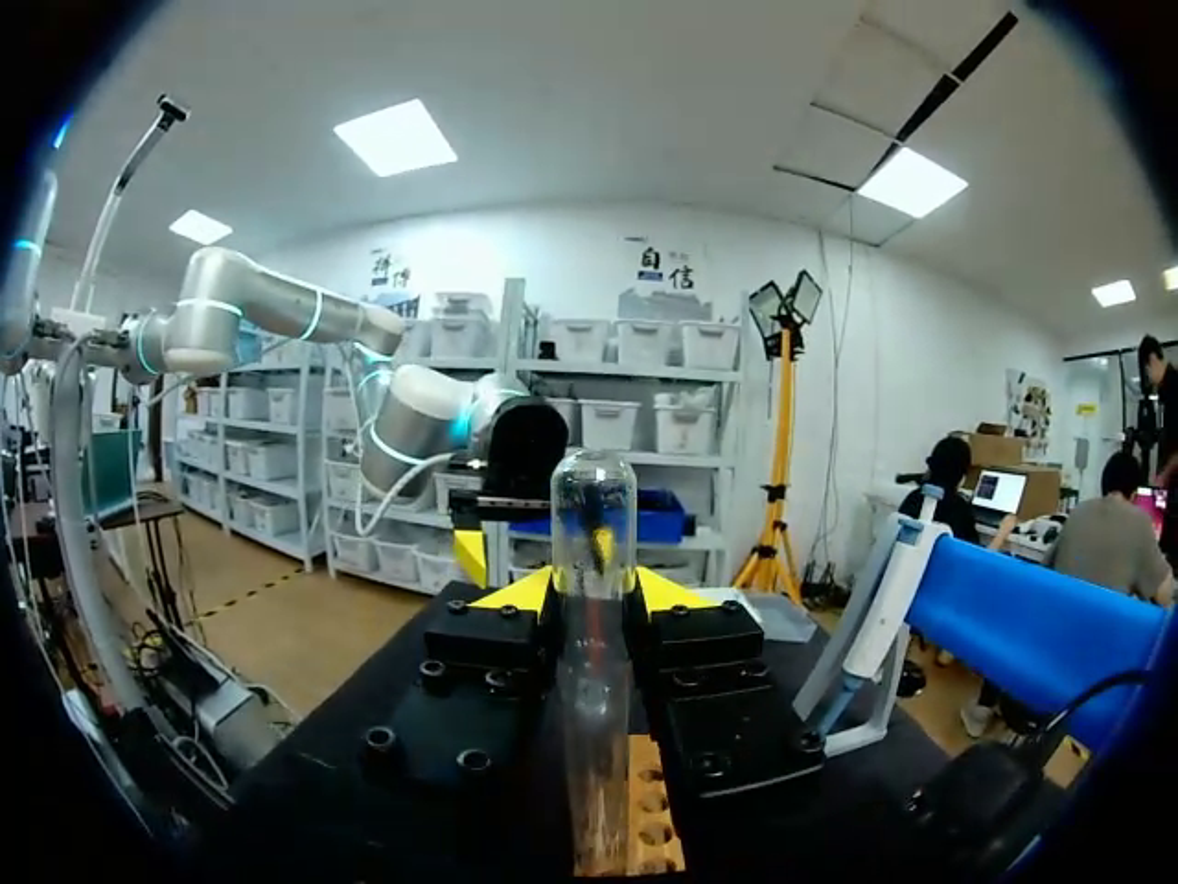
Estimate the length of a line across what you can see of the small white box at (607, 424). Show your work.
Physical span ~ 24.7 cm
Opposite edges: (582, 423), (634, 426)
Span in the image = sqrt((634 - 582)**2 + (426 - 423)**2) = 52 px
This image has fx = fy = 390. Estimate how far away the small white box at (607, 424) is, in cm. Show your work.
Distance from the camera = focal length * physical span / span in the image = 390 * 24.7 / 52 = 185.2 cm
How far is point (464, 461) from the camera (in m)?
0.372
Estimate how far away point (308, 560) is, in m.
1.954
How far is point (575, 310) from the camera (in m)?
2.392
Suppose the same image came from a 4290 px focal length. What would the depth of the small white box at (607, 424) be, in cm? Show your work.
Distance from the camera = focal length * physical span / span in the image = 4290 * 24.7 / 52 = 2037.8 cm
